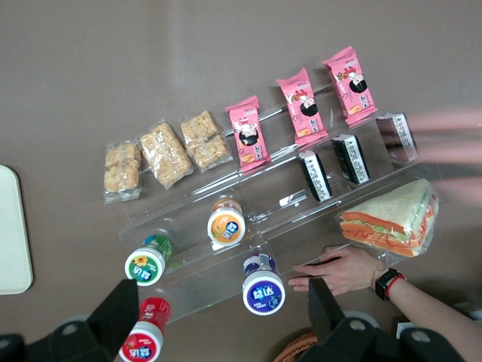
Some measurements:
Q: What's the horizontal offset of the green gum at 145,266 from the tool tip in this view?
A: 13.7 centimeters to the left.
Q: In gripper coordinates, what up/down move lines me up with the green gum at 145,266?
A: 10.6 centimeters down.
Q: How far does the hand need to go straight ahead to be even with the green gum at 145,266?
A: ~25.9 centimeters.
